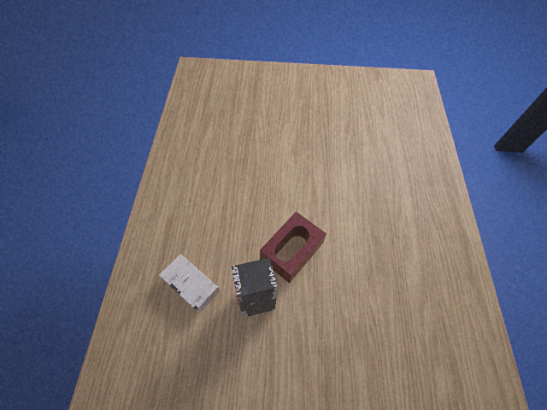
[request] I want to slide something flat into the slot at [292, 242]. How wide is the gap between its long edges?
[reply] ~3.6 cm
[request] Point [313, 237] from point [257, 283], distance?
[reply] ~17.6 cm
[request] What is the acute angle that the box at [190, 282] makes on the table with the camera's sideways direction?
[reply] ~40 deg
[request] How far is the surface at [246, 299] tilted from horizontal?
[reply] ~89 deg
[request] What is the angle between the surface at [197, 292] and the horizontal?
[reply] ~0 deg
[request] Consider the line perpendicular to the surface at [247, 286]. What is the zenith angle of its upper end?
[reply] ~0 deg
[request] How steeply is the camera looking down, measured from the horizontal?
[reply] ~60 deg
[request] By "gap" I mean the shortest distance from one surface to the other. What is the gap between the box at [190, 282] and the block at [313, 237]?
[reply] ~9.5 cm
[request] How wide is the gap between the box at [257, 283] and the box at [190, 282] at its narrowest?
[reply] ~3.3 cm
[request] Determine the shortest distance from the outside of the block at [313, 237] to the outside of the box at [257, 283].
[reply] ~2.6 cm
